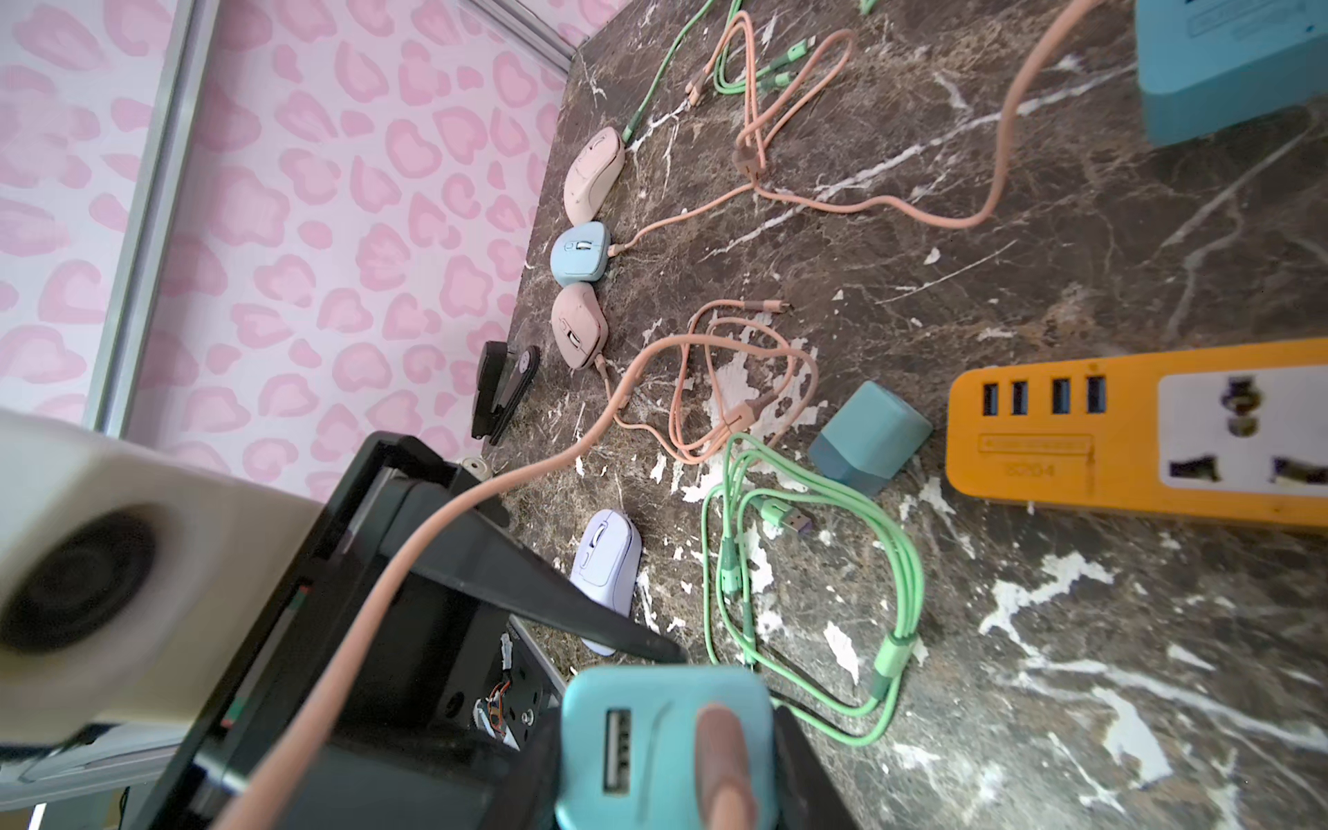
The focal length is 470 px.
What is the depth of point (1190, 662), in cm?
15.6
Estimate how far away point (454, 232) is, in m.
0.713
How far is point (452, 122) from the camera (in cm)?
68.7
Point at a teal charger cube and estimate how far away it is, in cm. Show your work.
Pixel: (878, 430)
Edges: (836, 414), (899, 469)
Span in pixels = sqrt((899 - 836)^2 + (469 - 414)^2) = 84 px
Actual span ≈ 4.0 cm
Distance from the camera = focal length * actual span / span in pixels = 470 * 4.0 / 84 = 22.4 cm
